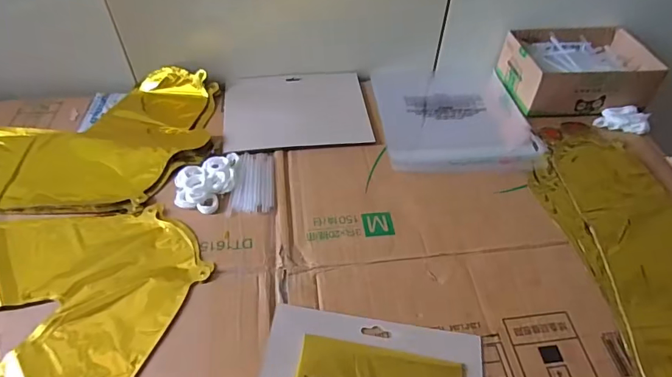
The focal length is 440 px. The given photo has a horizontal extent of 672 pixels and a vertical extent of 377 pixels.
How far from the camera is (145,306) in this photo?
0.42m

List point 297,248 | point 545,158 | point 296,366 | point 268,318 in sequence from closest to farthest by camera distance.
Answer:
point 296,366, point 268,318, point 297,248, point 545,158

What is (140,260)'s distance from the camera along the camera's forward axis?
460 millimetres

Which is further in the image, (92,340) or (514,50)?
(514,50)

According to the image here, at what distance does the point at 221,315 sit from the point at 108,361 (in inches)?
4.00

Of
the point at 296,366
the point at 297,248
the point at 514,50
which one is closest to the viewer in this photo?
the point at 296,366

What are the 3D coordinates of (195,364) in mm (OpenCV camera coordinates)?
(-125, 156, 392)

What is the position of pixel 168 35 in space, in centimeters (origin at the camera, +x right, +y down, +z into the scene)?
(-24.3, -22.2, 64.3)

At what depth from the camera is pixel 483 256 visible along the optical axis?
0.47 metres

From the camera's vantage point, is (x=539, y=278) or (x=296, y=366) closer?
(x=296, y=366)

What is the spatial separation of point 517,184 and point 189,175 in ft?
1.31

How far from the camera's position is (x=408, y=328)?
41.8 centimetres

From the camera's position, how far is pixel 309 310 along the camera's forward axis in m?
0.42

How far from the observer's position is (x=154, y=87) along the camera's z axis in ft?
2.16

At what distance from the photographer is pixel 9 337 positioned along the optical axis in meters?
0.40

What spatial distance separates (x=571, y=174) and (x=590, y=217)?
67mm

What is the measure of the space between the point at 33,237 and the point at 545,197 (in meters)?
0.58

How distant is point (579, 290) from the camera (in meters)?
0.45

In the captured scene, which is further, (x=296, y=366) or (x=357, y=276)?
(x=357, y=276)

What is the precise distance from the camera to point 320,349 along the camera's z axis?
0.40 meters

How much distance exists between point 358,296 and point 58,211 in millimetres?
351

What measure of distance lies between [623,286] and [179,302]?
0.44 metres

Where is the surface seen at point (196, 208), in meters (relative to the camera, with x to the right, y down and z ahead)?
(-0.158, 0.023, 0.506)
